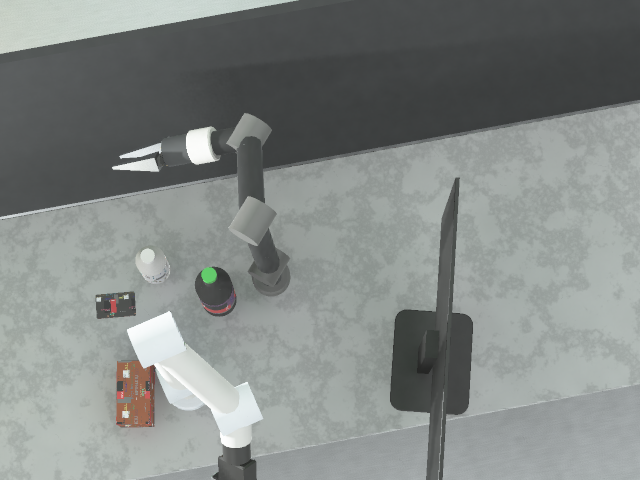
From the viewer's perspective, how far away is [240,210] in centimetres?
281.1

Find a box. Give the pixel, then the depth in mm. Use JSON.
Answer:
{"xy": [135, 395], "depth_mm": 3212}

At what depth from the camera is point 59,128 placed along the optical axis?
3405 mm

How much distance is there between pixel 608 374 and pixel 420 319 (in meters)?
0.422

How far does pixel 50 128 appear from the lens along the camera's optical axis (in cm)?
339.3

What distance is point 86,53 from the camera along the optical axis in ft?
9.753

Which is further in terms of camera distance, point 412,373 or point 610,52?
point 610,52

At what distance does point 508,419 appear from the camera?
3.944m

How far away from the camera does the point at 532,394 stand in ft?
10.801

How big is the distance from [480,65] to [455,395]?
30.90 inches

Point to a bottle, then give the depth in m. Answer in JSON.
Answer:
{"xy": [152, 264], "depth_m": 3.212}

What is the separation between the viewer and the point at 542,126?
341.4 centimetres

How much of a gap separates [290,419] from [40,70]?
91.0cm

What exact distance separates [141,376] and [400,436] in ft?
3.113

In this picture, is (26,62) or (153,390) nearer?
(26,62)

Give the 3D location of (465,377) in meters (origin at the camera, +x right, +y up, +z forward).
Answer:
(0.313, -0.296, 3.290)

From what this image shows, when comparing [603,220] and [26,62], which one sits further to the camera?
[603,220]

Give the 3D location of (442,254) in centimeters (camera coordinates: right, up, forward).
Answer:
(25.1, -3.0, 312.8)

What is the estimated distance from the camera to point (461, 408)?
10.750 ft
